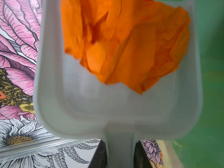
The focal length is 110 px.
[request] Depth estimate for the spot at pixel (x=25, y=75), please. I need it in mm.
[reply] around 287 mm
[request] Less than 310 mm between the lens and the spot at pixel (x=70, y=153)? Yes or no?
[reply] no
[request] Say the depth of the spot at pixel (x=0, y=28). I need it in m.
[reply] around 0.205 m
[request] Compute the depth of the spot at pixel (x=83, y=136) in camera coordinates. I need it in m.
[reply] around 0.085 m
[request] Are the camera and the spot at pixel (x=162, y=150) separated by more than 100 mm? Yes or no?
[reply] yes
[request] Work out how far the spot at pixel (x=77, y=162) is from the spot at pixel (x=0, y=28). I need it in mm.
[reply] around 529 mm
